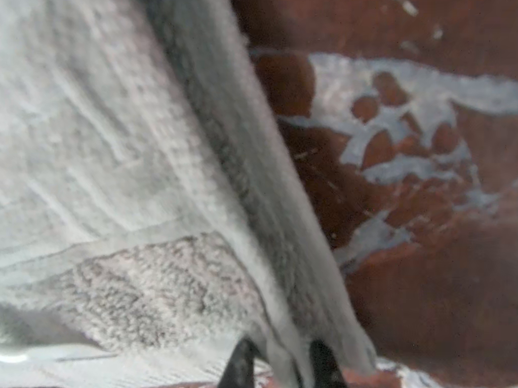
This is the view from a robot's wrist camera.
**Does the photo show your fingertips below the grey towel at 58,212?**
Yes.

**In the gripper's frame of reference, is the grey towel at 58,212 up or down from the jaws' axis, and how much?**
Shift 40 mm up.

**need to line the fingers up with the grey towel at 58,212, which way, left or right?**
I'm going with left.

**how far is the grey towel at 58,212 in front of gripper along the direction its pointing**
It's 7 mm.

